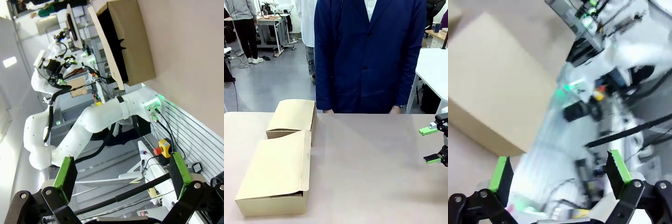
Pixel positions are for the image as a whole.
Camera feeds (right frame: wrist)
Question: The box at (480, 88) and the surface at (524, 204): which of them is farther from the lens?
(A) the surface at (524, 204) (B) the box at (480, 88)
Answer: A

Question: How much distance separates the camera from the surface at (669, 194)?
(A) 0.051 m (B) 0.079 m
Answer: B

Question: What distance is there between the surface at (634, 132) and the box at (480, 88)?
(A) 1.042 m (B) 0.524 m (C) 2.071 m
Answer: B

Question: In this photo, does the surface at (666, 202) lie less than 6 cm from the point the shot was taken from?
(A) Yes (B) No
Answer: B

